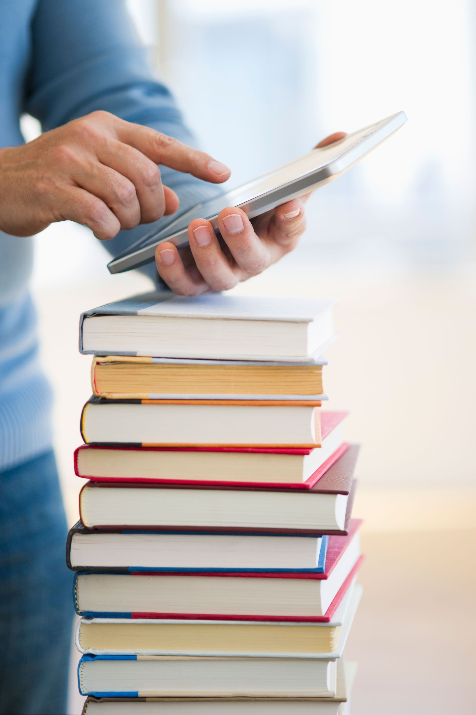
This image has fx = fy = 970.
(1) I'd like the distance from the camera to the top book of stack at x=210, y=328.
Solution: Approx. 614 millimeters
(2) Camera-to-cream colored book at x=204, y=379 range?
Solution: Approx. 618 millimeters
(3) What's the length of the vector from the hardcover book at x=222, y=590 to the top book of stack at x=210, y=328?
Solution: Approx. 171 millimeters
